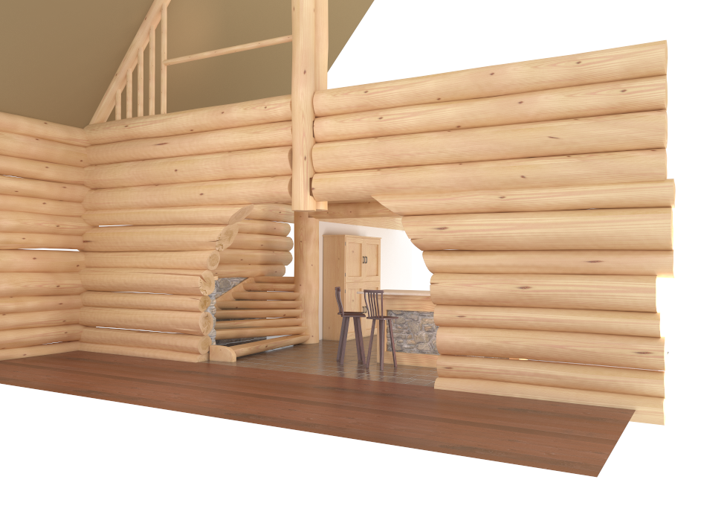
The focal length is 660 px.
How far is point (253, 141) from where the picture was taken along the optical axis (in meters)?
11.1

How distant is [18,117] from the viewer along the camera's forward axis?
38.7 feet

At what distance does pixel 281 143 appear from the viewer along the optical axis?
10.9 m

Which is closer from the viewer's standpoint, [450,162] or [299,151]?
[450,162]

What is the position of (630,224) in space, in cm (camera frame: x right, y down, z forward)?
(342, -47, 810)

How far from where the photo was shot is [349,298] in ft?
49.8

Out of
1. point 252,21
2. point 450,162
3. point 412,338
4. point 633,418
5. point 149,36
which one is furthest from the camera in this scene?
point 252,21

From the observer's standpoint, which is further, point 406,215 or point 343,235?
point 343,235

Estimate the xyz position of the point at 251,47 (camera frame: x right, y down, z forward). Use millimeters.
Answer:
(-1688, -3666, 11268)

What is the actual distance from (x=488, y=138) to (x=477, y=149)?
0.68 ft

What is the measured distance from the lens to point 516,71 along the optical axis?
8884 mm

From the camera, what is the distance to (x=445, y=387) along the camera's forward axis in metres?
9.22

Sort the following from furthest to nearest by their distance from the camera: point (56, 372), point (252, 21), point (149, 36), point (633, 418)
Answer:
point (252, 21) > point (149, 36) > point (56, 372) > point (633, 418)

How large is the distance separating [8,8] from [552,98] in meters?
8.50

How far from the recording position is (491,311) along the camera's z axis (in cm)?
901

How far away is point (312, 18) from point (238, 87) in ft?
17.5

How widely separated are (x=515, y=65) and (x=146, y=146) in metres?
6.88

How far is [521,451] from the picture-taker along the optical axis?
20.3ft

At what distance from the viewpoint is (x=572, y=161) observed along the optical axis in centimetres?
852

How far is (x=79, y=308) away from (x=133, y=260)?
67.4 inches

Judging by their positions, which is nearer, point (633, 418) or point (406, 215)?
point (633, 418)

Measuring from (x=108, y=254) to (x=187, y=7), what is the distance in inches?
199

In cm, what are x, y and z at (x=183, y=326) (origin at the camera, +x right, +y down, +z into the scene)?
(-298, 112, 1168)
